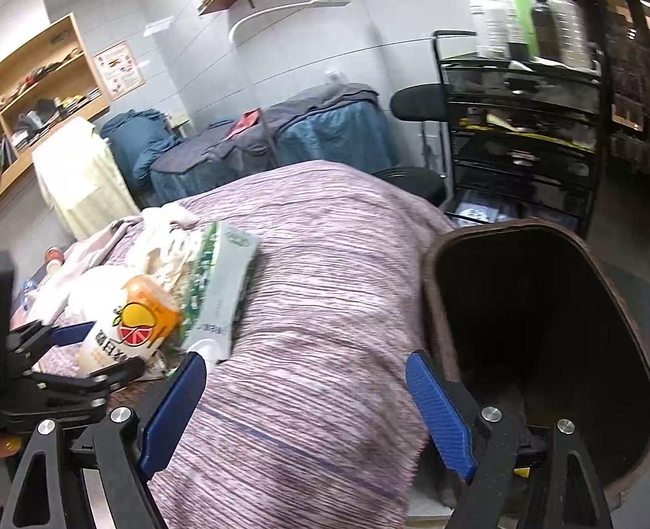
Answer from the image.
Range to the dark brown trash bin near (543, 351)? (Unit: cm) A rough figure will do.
~33 cm
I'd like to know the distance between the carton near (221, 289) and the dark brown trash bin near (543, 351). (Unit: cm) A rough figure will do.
~44 cm
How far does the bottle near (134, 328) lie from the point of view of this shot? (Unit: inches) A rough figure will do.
~8 in
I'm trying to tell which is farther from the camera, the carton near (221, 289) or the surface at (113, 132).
The surface at (113, 132)
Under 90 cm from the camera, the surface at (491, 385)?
Yes
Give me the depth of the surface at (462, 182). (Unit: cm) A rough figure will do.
~63 cm
